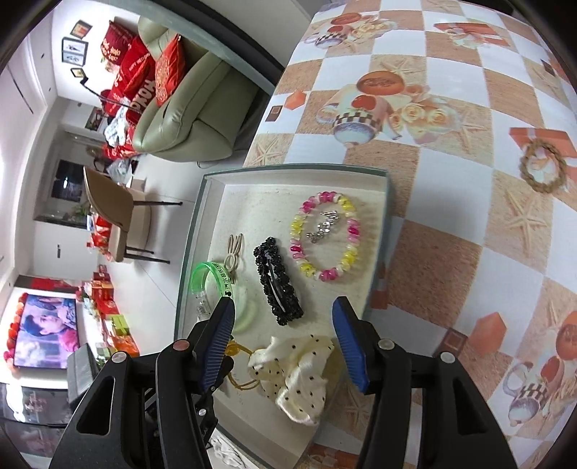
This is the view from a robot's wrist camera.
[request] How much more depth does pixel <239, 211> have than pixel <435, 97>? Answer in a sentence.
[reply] The distance from the camera to pixel <239, 211> exceeds that to pixel <435, 97> by 4.6 inches.
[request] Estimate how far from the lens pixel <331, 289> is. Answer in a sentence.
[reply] The camera's distance to pixel <331, 289> comes out to 6.8 inches.
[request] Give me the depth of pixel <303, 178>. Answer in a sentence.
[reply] The depth of pixel <303, 178> is 7.4 inches.
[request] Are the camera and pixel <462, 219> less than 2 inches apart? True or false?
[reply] false
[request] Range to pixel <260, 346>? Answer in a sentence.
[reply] From the viewpoint of this photo, pixel <260, 346> is 8.0 inches away.
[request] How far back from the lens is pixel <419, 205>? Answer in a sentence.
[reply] By my estimate, pixel <419, 205> is 5.6 inches from the camera.
